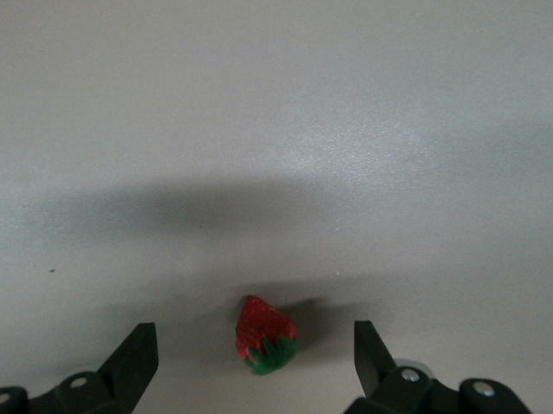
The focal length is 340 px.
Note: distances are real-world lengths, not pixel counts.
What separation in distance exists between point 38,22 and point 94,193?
0.316ft

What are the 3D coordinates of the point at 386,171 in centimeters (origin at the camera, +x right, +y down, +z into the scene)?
(6.1, -1.9, 18.5)

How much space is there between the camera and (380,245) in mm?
188

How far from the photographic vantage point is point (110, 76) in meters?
0.182

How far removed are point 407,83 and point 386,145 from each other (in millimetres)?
35

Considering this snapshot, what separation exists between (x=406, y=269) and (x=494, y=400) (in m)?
0.101

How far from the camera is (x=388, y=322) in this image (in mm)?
191

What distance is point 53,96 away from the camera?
0.601 feet

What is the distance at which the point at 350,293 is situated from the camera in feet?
0.623

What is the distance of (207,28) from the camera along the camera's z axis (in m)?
0.180

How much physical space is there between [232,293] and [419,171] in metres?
0.125

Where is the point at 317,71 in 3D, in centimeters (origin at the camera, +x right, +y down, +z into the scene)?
(2.2, -7.4, 18.1)

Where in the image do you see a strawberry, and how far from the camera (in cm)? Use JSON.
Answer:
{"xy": [263, 338], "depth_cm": 16.6}

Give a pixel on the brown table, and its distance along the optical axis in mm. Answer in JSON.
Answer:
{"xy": [276, 129], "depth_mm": 184}

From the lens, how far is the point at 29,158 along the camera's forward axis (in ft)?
0.609

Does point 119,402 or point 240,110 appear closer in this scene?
point 119,402

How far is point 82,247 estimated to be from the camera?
18.9 centimetres

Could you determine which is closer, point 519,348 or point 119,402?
point 119,402
